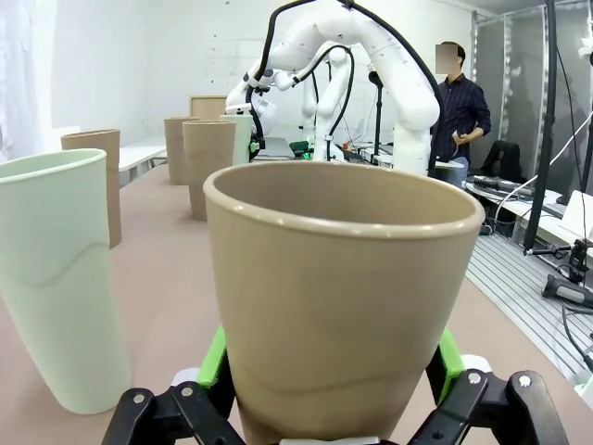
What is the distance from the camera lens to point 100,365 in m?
0.170

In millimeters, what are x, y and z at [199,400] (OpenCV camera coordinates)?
(-27, 48, 84)

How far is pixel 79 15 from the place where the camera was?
146.7 cm

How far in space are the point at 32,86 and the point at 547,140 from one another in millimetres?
1051

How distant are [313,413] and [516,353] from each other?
268 mm

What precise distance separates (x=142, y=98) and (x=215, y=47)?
0.990m

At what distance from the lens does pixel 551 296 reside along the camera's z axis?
586mm

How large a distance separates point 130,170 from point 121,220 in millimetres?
722

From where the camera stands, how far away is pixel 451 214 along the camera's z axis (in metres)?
0.088

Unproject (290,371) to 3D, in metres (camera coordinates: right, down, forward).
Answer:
(-0.001, 0.033, 0.072)

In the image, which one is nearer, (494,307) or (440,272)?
(440,272)

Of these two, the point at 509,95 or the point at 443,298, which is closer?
the point at 443,298

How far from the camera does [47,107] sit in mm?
1402

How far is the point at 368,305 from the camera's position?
62mm

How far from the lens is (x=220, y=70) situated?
3378 millimetres

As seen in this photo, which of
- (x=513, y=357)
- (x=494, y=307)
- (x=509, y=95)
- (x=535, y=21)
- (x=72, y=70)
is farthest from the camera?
(x=509, y=95)

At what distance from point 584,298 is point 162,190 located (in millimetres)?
992

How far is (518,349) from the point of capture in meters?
0.253

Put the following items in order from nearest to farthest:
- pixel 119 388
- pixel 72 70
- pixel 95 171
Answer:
pixel 95 171 → pixel 119 388 → pixel 72 70

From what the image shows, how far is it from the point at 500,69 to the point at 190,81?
3.544m

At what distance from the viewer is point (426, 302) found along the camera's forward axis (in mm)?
66

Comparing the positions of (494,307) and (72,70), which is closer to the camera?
(494,307)

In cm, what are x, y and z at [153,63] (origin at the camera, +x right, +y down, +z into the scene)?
(-155.5, -178.7, 311.4)
